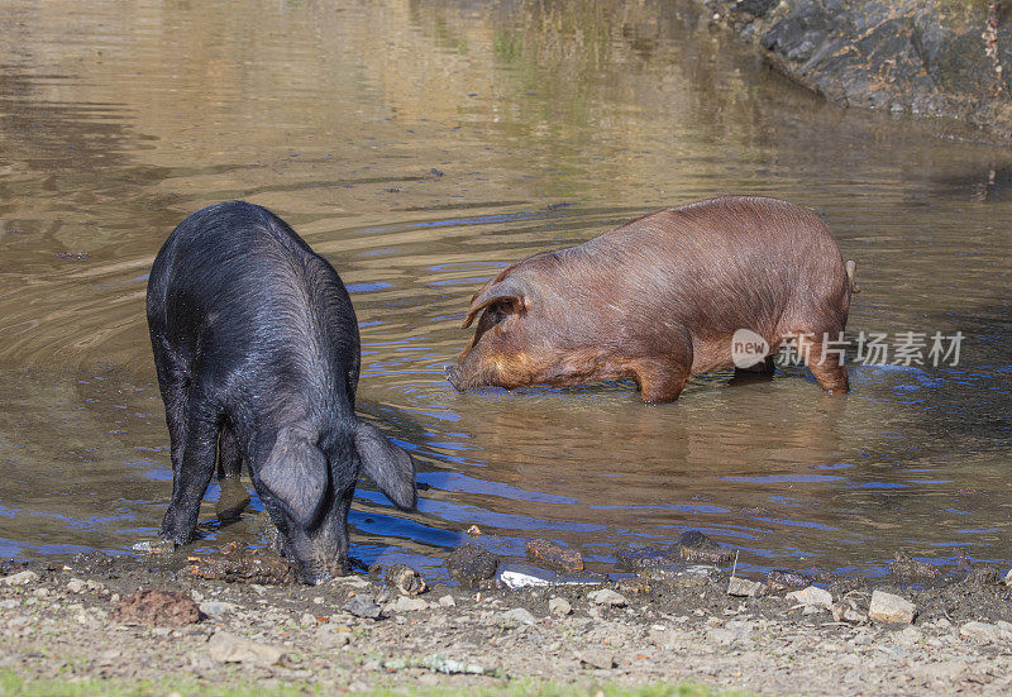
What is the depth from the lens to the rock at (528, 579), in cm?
1153.1
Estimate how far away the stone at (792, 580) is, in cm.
1169.5
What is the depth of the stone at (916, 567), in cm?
1192.2
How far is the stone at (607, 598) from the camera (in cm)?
1101.6
